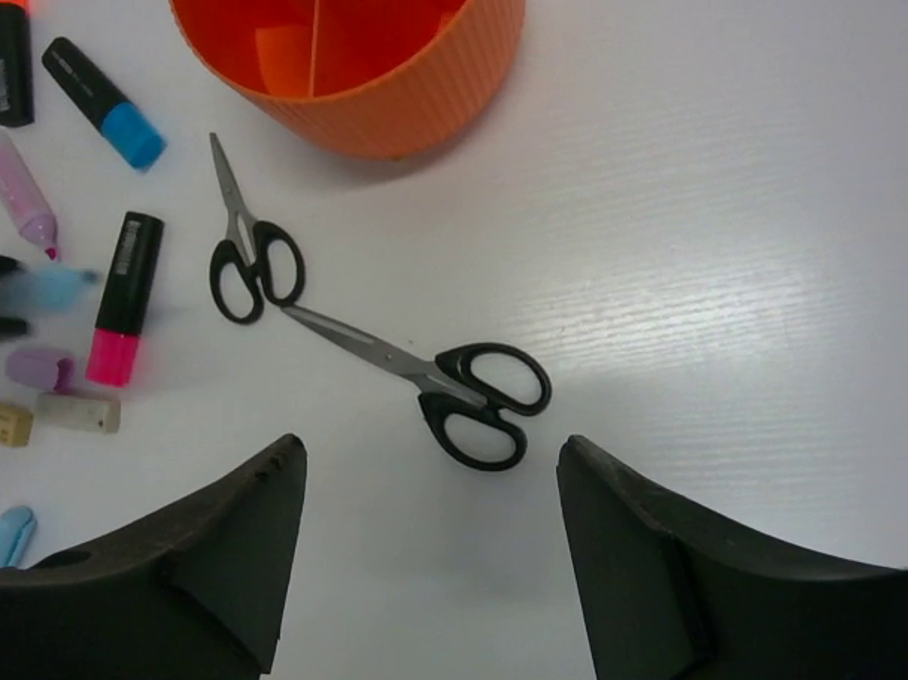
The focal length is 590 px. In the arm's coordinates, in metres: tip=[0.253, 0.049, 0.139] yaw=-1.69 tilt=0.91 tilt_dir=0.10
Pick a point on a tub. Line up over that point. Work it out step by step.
Tub: pixel (349, 54)
Going straight down, the gripper lands at: (513, 413)
Offset right in the image ≈ -0.061 m
Offset up in the image ≈ 0.160 m
Image right, in the arm's axes = (cos(yaw), sin(yaw)) = (cos(-1.69), sin(-1.69)) = (-0.119, -0.993)
Image up, in the arm's axes = (-sin(yaw), cos(yaw)) = (0.993, -0.119)
Move = offset right × image right + offset up × image up = -0.061 × (-0.119, -0.993) + 0.160 × (0.993, -0.119) = (0.166, 0.042) m
Target = tip + move = (0.253, 0.049) + (0.166, 0.042) = (0.419, 0.091) m
Length of the move = √(0.166² + 0.042²) = 0.171 m
Lined up to begin with (within 0.02 m)? 0.171 ≥ 0.02, so no
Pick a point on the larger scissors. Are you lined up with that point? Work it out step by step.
Larger scissors: pixel (474, 395)
Going straight down, the gripper lands at: (513, 413)
Offset right in the image ≈ -0.020 m
Offset up in the image ≈ 0.009 m
Image right, in the arm's axes = (cos(yaw), sin(yaw)) = (cos(-1.69), sin(-1.69)) = (-0.119, -0.993)
Image up, in the arm's axes = (-sin(yaw), cos(yaw)) = (0.993, -0.119)
Move = offset right × image right + offset up × image up = -0.020 × (-0.119, -0.993) + 0.009 × (0.993, -0.119) = (0.011, 0.019) m
Target = tip + move = (0.253, 0.049) + (0.011, 0.019) = (0.264, 0.068) m
Length of the move = √(0.011² + 0.019²) = 0.022 m
Lined up (within 0.02 m)? 0.022 ≥ 0.02, so no
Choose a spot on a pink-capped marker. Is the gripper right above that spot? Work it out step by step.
Pink-capped marker: pixel (120, 300)
Going straight down, the gripper lands at: (513, 413)
Offset right in the image ≈ -0.229 m
Offset up in the image ≈ 0.064 m
Image right, in the arm's axes = (cos(yaw), sin(yaw)) = (cos(-1.69), sin(-1.69)) = (-0.119, -0.993)
Image up, in the arm's axes = (-sin(yaw), cos(yaw)) = (0.993, -0.119)
Move = offset right × image right + offset up × image up = -0.229 × (-0.119, -0.993) + 0.064 × (0.993, -0.119) = (0.091, 0.220) m
Target = tip + move = (0.253, 0.049) + (0.091, 0.220) = (0.344, 0.269) m
Length of the move = √(0.091² + 0.220²) = 0.238 m
Lined up (within 0.02 m)? 0.238 ≥ 0.02, so no
